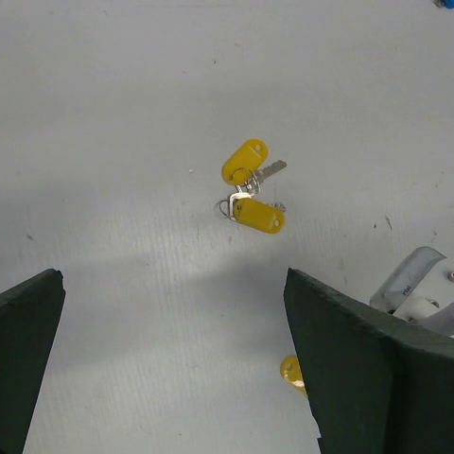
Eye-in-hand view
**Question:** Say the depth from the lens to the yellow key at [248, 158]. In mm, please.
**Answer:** I'd estimate 314 mm.

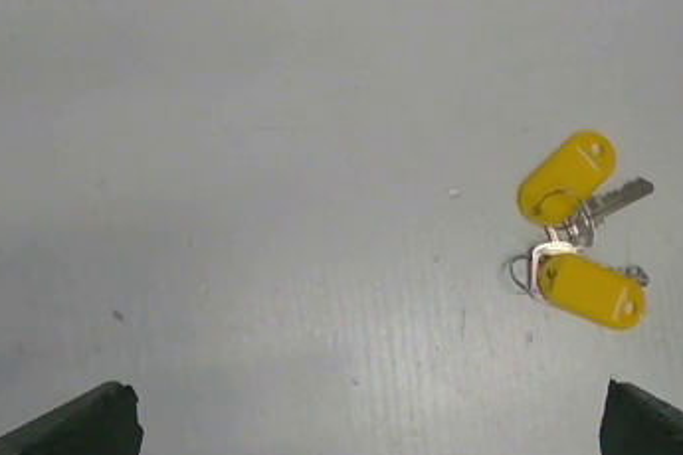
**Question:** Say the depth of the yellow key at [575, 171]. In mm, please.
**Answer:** I'd estimate 316 mm.

